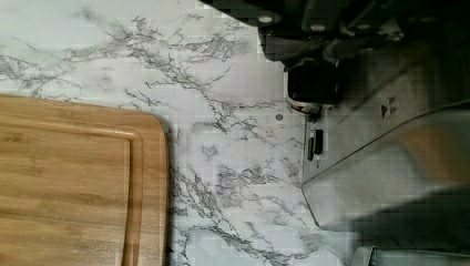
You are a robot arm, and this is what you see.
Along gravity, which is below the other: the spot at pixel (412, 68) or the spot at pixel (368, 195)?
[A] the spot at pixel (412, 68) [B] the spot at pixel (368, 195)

B

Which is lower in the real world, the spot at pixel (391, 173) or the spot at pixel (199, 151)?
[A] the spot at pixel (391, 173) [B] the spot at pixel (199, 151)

B

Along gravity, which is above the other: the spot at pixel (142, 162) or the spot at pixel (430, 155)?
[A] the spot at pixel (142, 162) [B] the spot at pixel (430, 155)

B

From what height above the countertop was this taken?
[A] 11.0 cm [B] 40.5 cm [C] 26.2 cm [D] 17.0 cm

C

